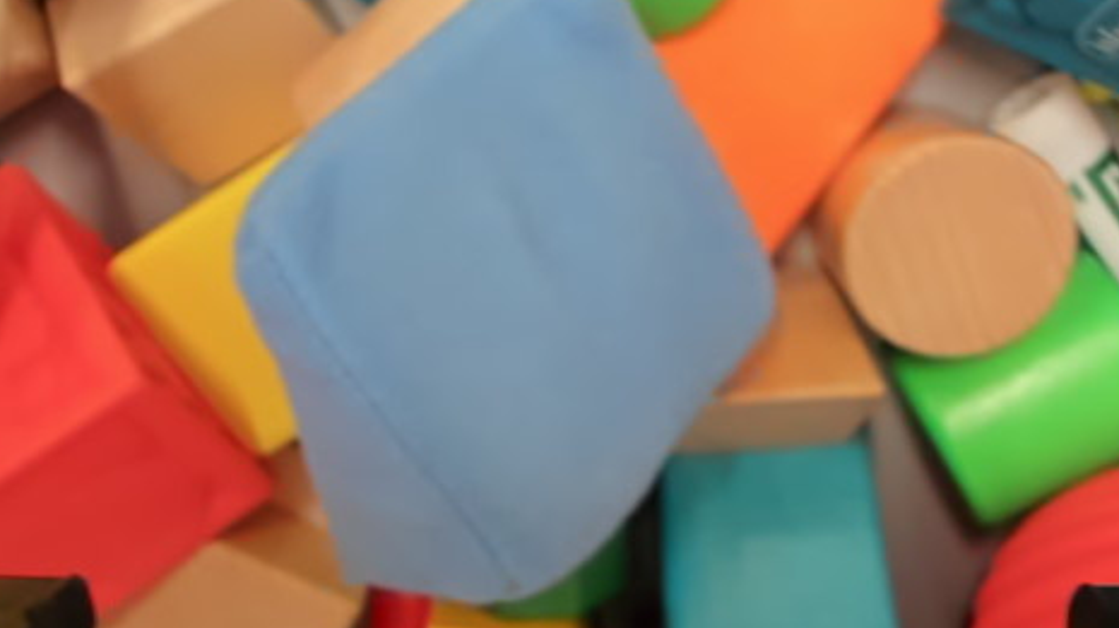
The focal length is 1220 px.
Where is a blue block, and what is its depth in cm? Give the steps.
Pixel: (506, 273)
Endpoints: (377, 83), (620, 523)
Apparent size = √((620 - 377)² + (523 - 83)²) = 503 px
Actual size ≈ 7.4 cm
Distance from the camera = focal length × actual size / apparent size = 1220 × 7.4 / 503 = 17.9 cm
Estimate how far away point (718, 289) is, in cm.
19.6
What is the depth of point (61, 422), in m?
0.19
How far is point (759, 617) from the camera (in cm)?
23.9
